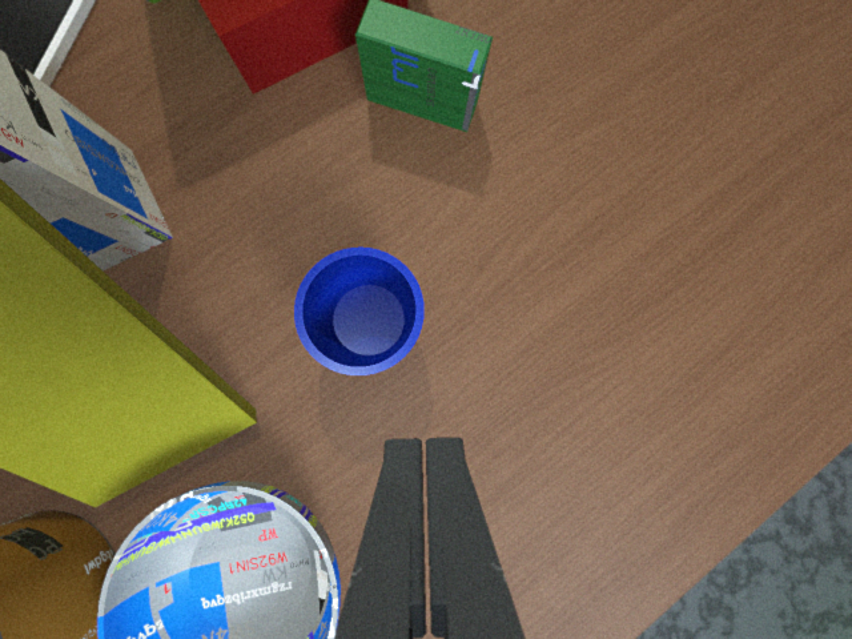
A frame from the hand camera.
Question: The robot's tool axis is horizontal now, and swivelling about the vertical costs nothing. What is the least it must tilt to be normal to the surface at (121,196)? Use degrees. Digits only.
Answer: 0

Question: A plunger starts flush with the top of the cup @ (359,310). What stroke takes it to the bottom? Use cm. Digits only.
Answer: 3.1

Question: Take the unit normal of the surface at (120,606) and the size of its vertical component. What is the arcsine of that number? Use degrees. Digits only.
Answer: 9

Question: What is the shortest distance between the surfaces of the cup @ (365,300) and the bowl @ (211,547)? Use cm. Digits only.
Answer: 5.3

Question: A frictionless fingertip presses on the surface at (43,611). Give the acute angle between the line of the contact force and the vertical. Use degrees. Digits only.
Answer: 90

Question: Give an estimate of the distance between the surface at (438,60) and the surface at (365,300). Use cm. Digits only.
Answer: 10.4

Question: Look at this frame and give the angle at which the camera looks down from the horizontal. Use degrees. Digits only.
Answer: 83

